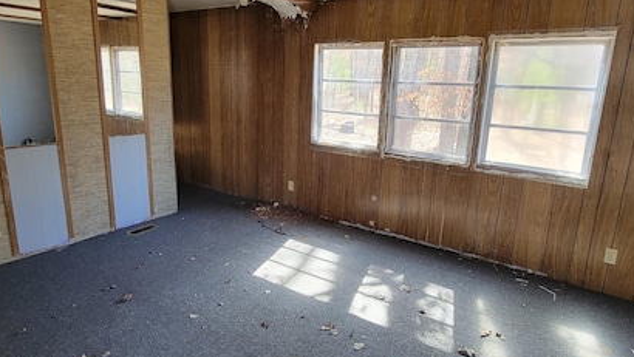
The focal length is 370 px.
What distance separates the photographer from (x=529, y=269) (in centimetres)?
318

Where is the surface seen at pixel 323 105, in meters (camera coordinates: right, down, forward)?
(0.07, -0.82, 4.07)

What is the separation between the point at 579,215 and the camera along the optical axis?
2.91 metres

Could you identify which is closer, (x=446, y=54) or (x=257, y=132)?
(x=446, y=54)

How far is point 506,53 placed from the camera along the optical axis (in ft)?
9.83

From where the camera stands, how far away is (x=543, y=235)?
3075 millimetres

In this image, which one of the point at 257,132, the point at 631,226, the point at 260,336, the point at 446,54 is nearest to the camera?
the point at 260,336

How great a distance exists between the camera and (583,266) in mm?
2966

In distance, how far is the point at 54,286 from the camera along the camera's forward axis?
2.71 meters

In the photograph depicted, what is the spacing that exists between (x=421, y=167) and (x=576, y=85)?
1.35m

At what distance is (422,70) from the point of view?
3.40 m

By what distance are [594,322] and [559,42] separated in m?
2.02

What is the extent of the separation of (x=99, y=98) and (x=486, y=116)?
3.50 meters

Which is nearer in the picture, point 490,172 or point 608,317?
point 608,317

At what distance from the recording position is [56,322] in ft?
7.62

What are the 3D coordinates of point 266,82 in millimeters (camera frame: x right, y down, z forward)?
(-611, -1154, 4318)

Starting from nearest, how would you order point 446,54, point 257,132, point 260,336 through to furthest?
point 260,336
point 446,54
point 257,132

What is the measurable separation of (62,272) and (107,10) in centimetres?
236

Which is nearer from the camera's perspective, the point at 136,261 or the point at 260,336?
the point at 260,336

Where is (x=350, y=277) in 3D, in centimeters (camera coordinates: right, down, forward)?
(26, 79, 300)

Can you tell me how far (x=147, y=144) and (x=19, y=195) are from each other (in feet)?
3.95

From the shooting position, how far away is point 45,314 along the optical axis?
2.39 m

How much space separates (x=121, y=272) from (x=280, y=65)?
2.67 m
